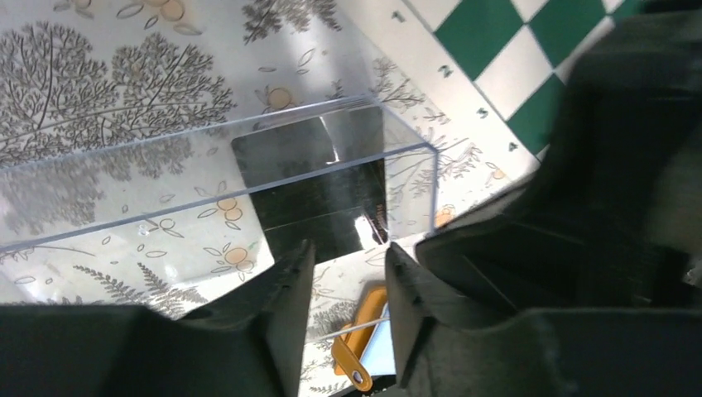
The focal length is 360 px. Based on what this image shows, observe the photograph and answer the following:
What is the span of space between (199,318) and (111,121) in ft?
0.398

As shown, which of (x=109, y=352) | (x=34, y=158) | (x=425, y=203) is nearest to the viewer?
(x=109, y=352)

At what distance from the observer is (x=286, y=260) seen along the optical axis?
11.5cm

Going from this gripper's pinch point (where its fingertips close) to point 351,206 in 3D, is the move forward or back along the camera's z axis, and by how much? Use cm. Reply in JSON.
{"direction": "forward", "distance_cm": 4.8}

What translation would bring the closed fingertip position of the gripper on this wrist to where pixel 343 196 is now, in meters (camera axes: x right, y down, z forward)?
(-0.003, -0.022, 0.043)

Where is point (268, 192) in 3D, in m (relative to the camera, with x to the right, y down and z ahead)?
(-0.043, -0.005, 0.183)

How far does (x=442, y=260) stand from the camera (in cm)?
13.7

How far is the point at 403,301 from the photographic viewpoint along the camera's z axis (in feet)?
0.306

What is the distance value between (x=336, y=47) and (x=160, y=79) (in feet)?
0.247

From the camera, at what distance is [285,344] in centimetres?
8.6

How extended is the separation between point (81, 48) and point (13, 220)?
0.087 m

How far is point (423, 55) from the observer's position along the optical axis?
171 millimetres

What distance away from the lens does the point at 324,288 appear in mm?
244

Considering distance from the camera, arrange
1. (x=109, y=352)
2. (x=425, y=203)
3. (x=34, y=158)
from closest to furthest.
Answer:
(x=109, y=352)
(x=34, y=158)
(x=425, y=203)

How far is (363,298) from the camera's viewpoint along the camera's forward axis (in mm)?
263

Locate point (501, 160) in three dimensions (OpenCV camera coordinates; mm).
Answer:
(94, -27, 225)

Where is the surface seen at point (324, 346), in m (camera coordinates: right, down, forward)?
(-0.022, 0.115, 0.283)

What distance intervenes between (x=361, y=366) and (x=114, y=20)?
0.236m

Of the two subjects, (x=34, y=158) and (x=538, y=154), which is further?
(x=538, y=154)

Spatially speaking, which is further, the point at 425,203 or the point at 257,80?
the point at 425,203

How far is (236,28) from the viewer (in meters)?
0.143

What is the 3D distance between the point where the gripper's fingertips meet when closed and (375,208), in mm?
57

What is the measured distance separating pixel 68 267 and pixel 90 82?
0.099 meters

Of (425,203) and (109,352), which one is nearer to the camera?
(109,352)

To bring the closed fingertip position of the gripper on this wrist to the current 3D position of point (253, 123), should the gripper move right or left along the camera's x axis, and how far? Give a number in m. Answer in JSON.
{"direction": "left", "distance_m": 0.044}

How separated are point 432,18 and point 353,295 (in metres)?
0.183

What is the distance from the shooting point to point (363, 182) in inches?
7.45
